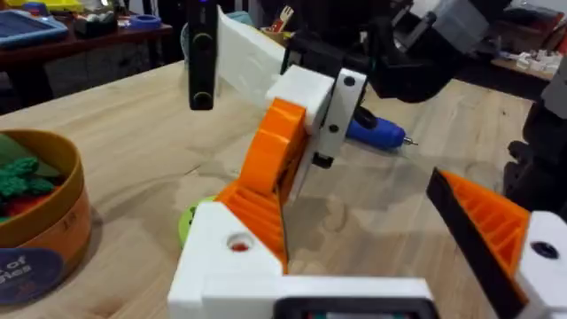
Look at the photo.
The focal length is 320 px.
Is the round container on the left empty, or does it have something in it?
It has things in it
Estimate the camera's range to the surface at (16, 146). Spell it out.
Two hundred eighty-two millimetres.
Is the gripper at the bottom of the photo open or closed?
Open
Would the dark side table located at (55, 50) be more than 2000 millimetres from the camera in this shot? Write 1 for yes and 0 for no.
0
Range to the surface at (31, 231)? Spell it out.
Two hundred twenty-eight millimetres.
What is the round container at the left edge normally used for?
It is used for holding things, such as the green and red items inside it.
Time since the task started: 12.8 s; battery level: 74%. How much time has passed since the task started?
12.8 s
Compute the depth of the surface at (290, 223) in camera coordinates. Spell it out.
Three hundred seventy-eight millimetres.
